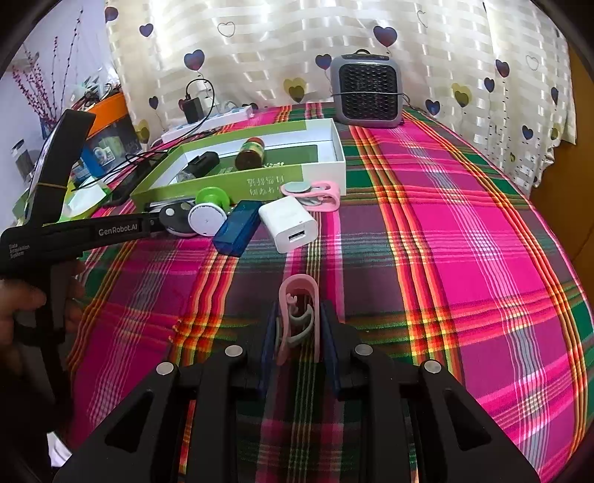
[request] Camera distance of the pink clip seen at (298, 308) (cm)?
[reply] approximately 12.3 cm
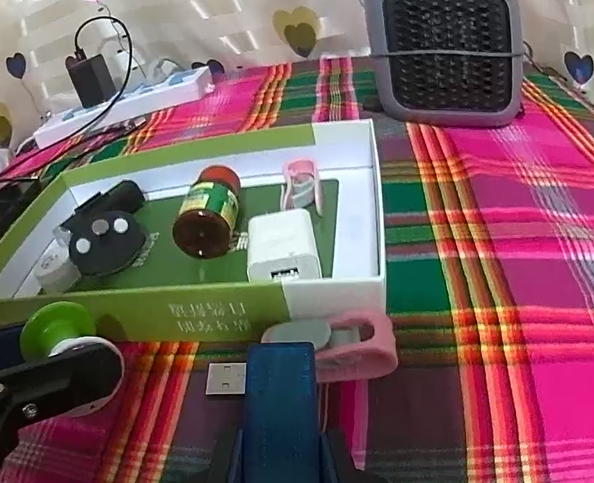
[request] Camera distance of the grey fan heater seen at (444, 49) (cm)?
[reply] approximately 28.1 cm
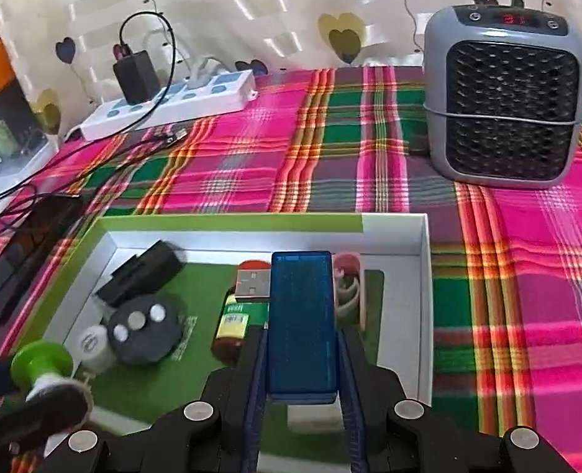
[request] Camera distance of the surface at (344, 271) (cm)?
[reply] approximately 21.4 cm
